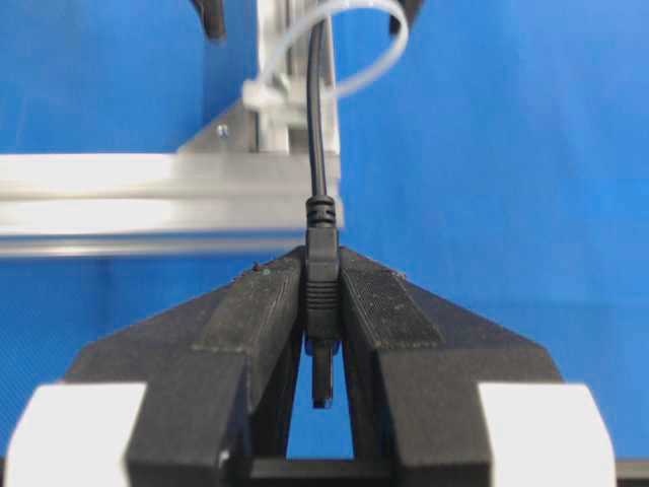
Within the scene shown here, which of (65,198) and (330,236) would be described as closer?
(330,236)

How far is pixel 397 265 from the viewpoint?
246 millimetres

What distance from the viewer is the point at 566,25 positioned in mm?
304

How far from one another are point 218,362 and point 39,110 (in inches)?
8.64

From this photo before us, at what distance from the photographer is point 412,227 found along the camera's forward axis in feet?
0.831

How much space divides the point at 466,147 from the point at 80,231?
157mm

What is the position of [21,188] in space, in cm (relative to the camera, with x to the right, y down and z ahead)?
(-9.7, -1.7, 21.5)

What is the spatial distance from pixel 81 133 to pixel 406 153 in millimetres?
131

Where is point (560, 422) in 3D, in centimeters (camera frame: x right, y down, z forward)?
(2.4, 1.8, 6.4)

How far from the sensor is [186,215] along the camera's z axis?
8.55 inches

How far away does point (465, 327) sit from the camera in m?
0.086

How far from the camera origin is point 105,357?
0.075m

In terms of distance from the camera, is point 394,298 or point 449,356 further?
point 394,298

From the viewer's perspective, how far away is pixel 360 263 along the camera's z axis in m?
0.138

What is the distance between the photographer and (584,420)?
64 mm

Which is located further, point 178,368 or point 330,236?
point 330,236

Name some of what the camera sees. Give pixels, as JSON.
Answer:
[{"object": "wire", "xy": [321, 290]}]

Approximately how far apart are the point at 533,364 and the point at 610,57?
0.272 meters
